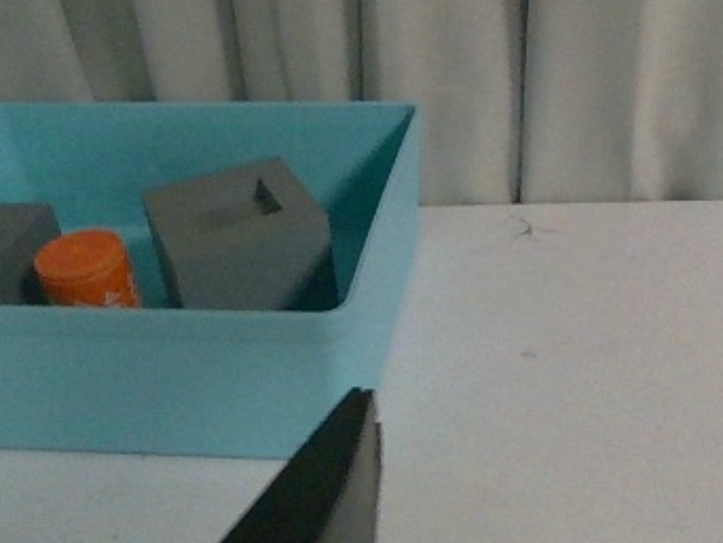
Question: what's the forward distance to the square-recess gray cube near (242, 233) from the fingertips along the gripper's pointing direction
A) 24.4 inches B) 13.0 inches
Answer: B

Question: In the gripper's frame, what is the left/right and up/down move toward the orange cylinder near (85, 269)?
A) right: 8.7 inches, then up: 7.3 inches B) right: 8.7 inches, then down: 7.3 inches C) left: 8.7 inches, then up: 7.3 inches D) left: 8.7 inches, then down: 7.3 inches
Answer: D

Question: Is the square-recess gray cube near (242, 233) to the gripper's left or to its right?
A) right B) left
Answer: B

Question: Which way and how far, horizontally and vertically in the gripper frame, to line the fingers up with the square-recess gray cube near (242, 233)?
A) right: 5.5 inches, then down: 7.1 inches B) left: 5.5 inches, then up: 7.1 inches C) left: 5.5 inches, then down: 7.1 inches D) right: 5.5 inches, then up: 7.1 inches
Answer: C

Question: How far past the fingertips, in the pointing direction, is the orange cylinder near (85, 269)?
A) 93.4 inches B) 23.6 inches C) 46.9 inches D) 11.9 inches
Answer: D

